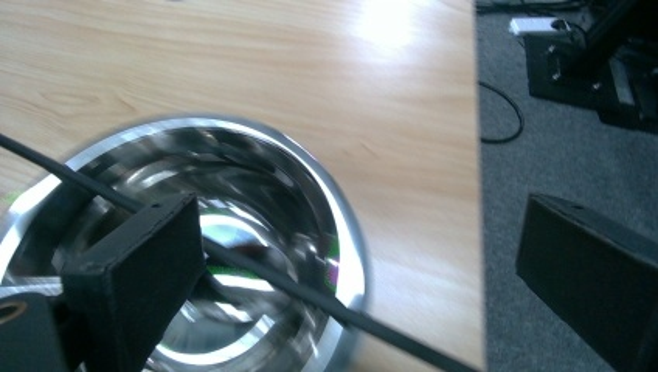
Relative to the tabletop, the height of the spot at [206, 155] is 3.5 centimetres.
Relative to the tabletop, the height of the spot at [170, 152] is 3.8 centimetres.
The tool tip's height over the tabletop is 7.8 centimetres.
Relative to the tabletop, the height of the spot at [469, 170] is 0.0 centimetres.
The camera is 18.0 centimetres above the tabletop.
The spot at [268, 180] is 3.1 centimetres above the tabletop.
